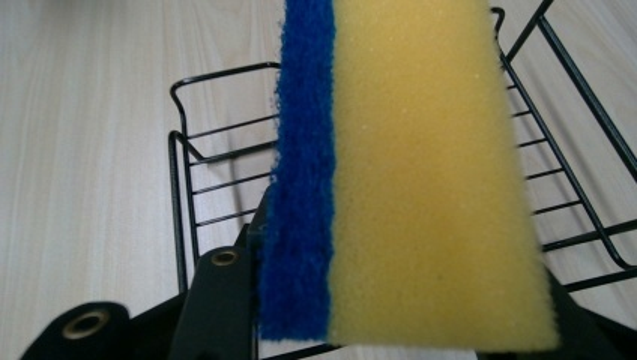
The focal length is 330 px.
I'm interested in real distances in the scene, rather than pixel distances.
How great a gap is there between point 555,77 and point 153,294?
29.8 centimetres

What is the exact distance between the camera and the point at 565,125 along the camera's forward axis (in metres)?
0.210

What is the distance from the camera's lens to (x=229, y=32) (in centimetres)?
26.6

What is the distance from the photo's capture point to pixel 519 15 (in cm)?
24.5

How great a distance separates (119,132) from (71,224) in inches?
2.80

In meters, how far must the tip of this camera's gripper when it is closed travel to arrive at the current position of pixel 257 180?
0.114

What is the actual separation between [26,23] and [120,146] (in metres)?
0.176

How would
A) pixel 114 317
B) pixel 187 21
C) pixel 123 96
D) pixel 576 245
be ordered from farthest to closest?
pixel 187 21 > pixel 123 96 > pixel 576 245 > pixel 114 317

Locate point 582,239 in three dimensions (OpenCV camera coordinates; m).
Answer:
(0.149, 0.034, 0.183)

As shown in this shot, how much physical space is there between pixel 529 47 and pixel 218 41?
23.6 centimetres

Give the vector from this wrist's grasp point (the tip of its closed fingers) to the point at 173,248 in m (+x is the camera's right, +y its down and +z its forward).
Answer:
(-0.099, 0.037, 0.092)

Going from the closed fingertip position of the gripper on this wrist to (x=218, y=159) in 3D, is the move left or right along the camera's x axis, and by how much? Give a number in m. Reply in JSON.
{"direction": "left", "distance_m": 0.076}

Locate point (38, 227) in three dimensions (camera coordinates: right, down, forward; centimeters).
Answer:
(-18.8, 3.2, 21.7)

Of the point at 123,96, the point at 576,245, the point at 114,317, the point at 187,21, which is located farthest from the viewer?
the point at 187,21

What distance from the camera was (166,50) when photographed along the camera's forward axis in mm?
266

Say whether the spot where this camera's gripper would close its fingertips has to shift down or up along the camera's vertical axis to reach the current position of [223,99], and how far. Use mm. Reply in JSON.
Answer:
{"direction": "up", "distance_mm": 66}

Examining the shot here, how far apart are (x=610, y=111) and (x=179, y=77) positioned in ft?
0.995

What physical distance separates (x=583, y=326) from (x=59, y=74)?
0.352 metres

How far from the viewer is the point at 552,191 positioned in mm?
197

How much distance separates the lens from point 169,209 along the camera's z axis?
0.702 feet

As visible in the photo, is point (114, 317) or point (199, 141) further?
point (199, 141)

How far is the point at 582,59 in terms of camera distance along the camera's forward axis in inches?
8.91

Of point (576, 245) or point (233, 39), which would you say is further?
point (233, 39)

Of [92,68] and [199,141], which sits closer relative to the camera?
[199,141]

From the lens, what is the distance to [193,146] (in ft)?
0.748

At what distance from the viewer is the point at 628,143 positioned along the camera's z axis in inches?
8.01

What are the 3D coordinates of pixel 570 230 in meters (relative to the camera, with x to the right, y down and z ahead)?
(0.146, 0.029, 0.188)
